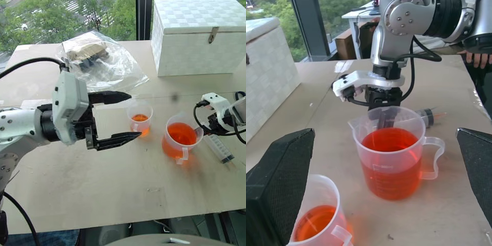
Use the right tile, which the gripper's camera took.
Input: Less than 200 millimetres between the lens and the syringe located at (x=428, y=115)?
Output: No.
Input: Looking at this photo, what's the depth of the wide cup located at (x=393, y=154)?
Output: Approximately 22.1 centimetres.
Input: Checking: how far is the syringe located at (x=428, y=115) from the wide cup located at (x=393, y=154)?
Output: Approximately 18.1 centimetres.
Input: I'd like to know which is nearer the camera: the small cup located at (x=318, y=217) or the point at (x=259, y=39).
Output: The small cup located at (x=318, y=217).
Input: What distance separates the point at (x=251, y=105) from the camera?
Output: Approximately 42.6 centimetres.
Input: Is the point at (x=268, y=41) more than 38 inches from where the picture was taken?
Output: No.
